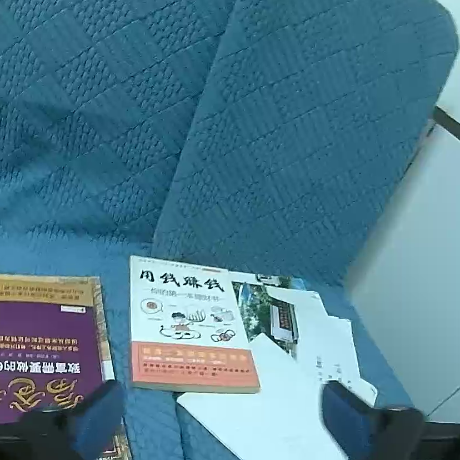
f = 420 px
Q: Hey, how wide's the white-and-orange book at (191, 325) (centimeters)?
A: Approximately 15 cm.
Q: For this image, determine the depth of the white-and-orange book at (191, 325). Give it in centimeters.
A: About 53 cm from the camera.
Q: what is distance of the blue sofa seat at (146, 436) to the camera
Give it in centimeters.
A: 41 cm, roughly.
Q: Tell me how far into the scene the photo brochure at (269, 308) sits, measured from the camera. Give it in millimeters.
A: About 634 mm from the camera.
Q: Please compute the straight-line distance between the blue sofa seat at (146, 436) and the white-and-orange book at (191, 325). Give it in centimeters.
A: Around 17 cm.
